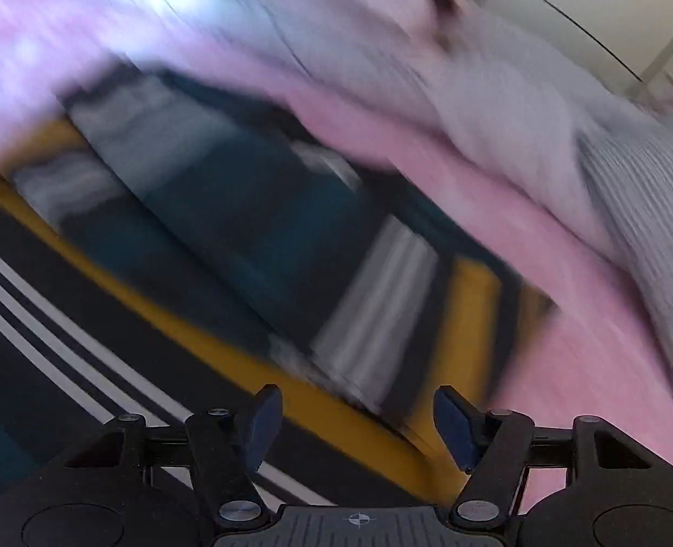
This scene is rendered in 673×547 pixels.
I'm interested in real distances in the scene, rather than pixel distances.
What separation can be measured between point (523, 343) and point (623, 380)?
0.614ft

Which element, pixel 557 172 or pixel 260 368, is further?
pixel 557 172

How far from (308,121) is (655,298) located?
513mm

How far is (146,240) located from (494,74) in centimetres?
46.7

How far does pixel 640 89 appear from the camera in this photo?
130.9cm

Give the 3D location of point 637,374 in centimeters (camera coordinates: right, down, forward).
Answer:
(39.0, 12.8, 40.6)

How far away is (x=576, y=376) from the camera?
1.178 ft

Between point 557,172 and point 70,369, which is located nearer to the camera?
point 70,369

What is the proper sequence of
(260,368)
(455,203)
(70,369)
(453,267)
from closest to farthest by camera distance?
(70,369)
(260,368)
(453,267)
(455,203)

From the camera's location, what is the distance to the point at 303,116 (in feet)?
1.502

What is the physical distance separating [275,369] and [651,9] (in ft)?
6.792

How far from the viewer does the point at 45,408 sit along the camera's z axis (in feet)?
0.559

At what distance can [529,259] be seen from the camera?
45.1 cm

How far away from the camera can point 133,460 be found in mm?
67

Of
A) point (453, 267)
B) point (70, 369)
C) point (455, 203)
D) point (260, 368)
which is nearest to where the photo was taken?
point (70, 369)

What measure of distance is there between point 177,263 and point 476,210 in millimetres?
356

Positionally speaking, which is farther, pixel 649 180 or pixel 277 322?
pixel 649 180

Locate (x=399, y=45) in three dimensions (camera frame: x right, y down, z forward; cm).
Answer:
(7.2, -27.7, 42.9)

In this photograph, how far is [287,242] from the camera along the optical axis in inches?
11.95

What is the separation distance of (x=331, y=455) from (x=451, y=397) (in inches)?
5.49

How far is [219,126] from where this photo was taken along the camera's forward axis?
366mm

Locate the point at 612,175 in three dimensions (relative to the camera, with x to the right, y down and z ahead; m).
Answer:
(0.379, -0.142, 0.453)

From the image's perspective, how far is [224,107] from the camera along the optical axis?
390 millimetres
